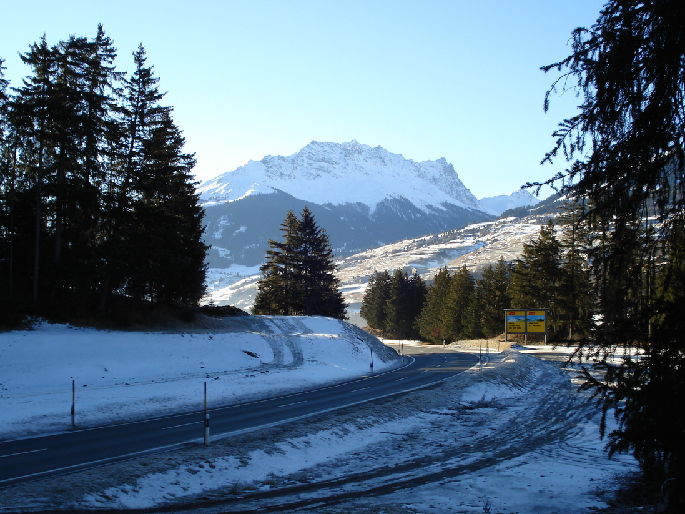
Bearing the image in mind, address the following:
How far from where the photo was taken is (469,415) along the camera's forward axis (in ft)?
59.3

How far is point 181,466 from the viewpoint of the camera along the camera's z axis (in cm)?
1082

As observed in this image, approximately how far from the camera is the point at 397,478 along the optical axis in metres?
10.8

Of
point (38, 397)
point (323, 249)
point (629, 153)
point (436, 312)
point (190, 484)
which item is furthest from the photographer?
point (436, 312)

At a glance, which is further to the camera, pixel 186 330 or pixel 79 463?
pixel 186 330

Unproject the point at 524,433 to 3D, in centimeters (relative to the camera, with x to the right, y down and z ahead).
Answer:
(541, 525, 1472)

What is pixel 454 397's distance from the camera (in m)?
20.9

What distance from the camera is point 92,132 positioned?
1195 inches

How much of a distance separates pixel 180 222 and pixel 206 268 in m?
15.9

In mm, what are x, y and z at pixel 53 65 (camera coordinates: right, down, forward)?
(-17334, -11450, 29677)

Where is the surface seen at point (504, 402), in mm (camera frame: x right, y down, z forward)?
(6760, 6063, 20650)

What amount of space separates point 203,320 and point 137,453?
27751 mm

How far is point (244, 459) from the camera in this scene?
11.8m

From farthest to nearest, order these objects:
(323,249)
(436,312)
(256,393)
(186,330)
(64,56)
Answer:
(436,312), (323,249), (186,330), (64,56), (256,393)

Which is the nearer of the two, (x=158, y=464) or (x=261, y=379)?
(x=158, y=464)

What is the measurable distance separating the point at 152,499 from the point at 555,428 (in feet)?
38.6

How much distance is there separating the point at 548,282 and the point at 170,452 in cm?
5134

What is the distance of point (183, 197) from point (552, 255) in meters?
38.6

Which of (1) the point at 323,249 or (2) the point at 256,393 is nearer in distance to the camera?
(2) the point at 256,393

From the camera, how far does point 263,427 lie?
15.4m

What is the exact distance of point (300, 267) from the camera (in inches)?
2255

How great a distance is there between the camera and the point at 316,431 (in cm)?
1451

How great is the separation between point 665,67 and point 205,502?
31.5 feet
